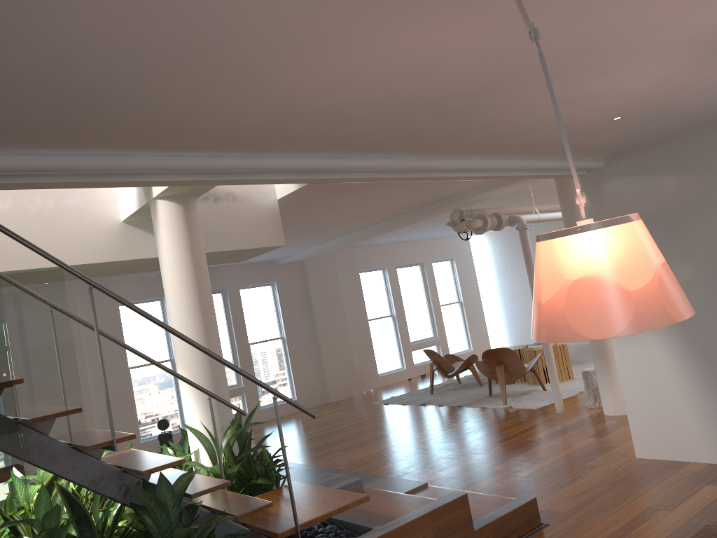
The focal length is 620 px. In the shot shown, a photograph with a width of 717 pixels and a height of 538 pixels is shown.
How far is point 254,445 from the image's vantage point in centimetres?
853

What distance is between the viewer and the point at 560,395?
697 cm

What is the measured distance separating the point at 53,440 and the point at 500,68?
2.47 metres

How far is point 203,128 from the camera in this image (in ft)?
8.00

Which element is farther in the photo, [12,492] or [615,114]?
[615,114]

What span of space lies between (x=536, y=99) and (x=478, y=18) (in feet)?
3.54

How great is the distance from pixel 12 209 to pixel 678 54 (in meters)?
4.29

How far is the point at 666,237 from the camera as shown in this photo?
4.53m

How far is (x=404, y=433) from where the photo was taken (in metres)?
7.42

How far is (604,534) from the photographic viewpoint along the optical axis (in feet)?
11.8

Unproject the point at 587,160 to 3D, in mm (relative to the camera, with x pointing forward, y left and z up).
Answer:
(4717, -1737, 827)

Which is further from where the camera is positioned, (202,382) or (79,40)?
(202,382)

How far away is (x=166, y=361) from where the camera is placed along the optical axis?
980 cm

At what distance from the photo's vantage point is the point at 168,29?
5.34 feet

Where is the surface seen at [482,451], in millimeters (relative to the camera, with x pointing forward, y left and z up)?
(5952, -1185, -1749)

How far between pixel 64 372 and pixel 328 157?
2828 mm

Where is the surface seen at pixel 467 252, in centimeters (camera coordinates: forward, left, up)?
(1441, -253, 38)

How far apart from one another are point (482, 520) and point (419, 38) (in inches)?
116

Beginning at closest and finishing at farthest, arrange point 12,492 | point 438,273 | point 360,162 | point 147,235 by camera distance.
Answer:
point 12,492 → point 360,162 → point 147,235 → point 438,273

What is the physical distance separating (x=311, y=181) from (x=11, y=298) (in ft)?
8.57

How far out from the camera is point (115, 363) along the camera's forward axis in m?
9.27

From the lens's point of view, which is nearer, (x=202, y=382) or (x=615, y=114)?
(x=615, y=114)

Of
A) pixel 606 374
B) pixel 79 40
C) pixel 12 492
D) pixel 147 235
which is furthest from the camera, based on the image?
pixel 606 374
